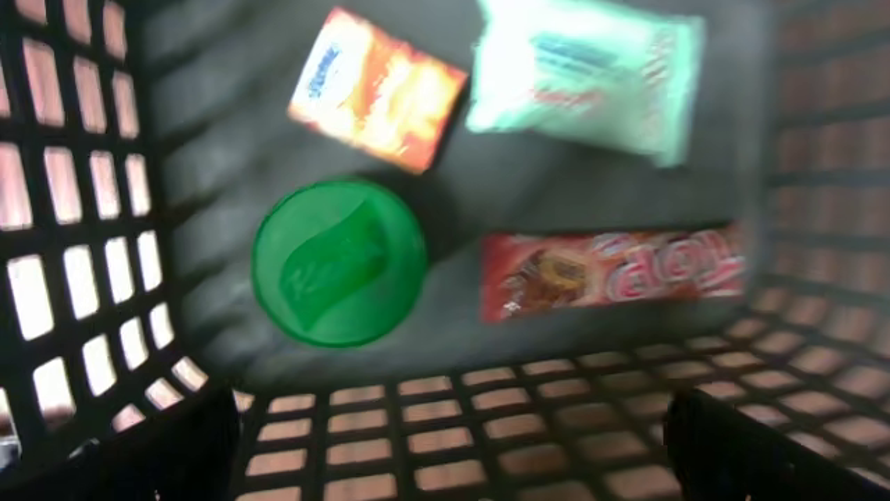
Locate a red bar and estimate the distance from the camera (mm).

611,272, 267mm

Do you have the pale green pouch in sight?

yep

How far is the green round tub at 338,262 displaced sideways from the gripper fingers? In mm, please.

40 left

